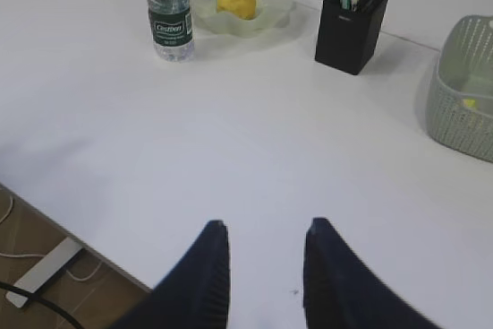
- end effector tip to the basket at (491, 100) distance (millimeters): 438
